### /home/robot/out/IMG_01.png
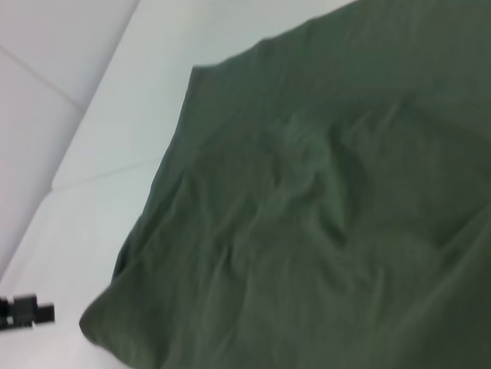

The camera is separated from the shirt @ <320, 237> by four hundred four millimetres.
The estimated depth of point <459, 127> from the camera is three hundred sixty-nine millimetres.
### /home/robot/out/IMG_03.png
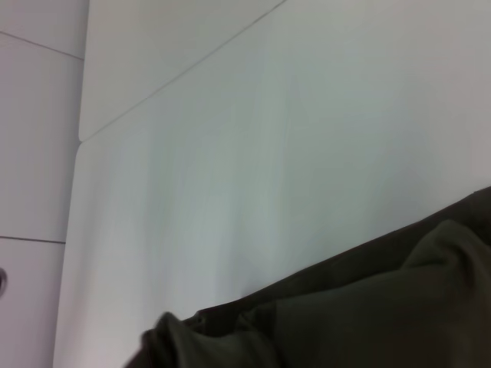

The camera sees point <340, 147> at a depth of three hundred eighty-eight millimetres.
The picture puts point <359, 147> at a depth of three hundred seventy-two millimetres.
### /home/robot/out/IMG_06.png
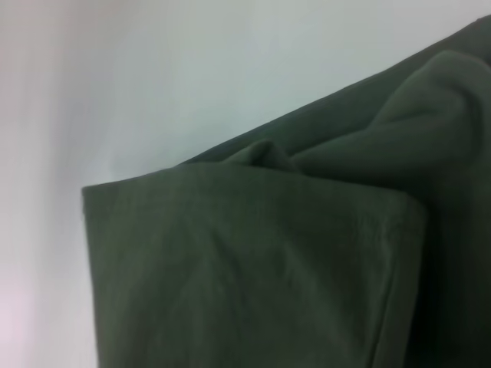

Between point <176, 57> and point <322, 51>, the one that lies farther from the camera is point <176, 57>.
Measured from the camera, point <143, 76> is three hundred forty-nine millimetres away.
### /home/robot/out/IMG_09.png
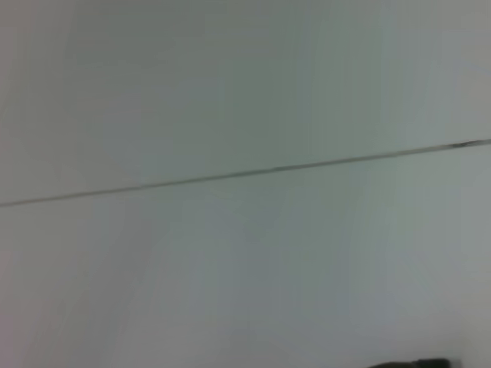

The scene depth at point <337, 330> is three hundred five millimetres.
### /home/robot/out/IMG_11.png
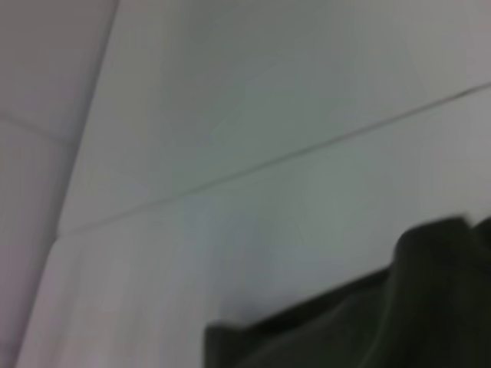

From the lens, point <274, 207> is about four hundred thirty-nine millimetres away.
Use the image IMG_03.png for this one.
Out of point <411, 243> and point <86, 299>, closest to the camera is point <411, 243>.
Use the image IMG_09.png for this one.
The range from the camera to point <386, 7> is four hundred twenty-six millimetres.
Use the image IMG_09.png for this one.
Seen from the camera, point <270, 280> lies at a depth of three hundred forty-four millimetres.
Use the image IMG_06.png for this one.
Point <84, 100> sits three hundred ninety millimetres from the camera.
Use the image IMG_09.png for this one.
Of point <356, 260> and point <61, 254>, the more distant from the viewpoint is point <61, 254>.
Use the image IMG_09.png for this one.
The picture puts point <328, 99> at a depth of four hundred three millimetres.
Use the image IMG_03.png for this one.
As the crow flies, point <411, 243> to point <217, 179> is two hundred sixty-seven millimetres.
